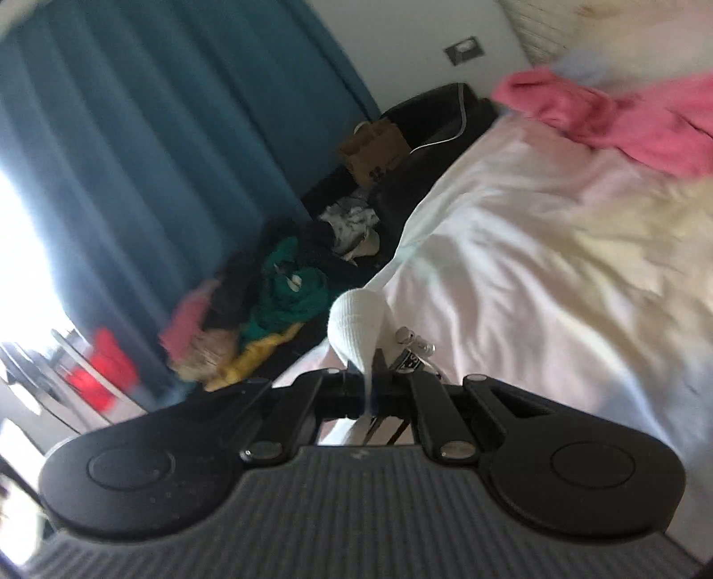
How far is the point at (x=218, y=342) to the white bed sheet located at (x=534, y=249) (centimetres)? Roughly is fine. 99
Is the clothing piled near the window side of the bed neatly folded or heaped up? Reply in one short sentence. It is heaped up in a messy pile.
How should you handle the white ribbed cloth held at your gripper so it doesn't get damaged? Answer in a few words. Grip gently, without tugging or snagging it.
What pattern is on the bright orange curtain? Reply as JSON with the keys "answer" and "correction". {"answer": null, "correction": "The curtain is blue, not orange, and it looks plain."}
